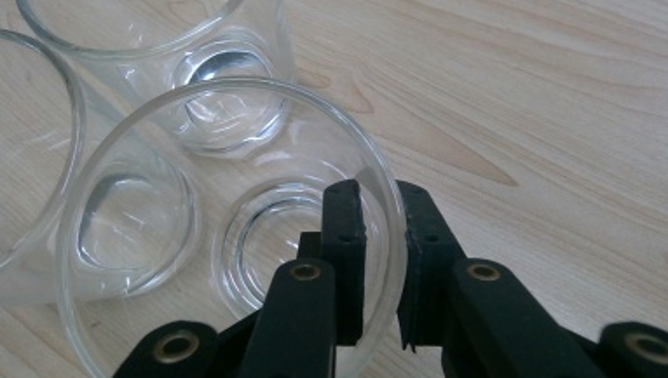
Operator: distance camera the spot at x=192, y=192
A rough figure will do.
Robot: 17 cm.
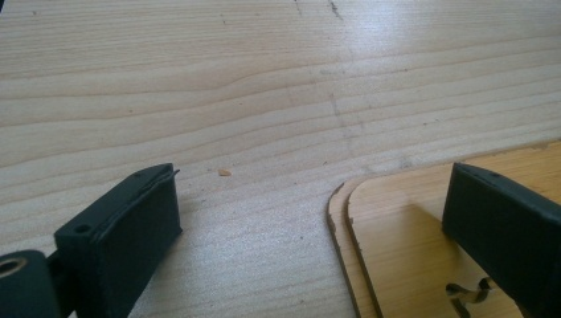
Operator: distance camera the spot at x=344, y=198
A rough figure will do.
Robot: 10 cm.
